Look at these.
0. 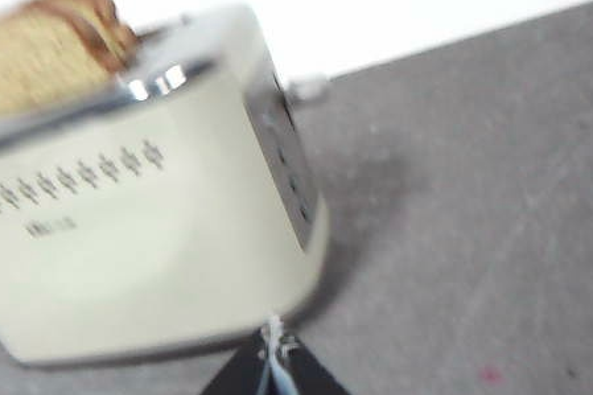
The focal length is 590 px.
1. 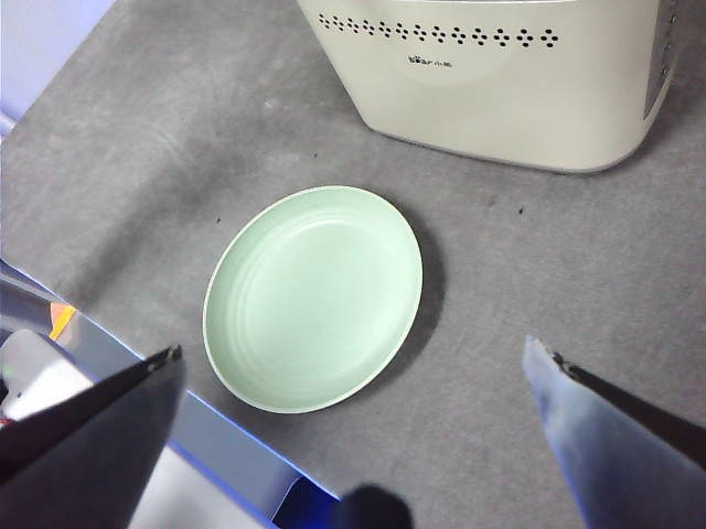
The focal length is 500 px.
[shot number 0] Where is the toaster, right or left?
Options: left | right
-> left
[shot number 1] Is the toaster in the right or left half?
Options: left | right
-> right
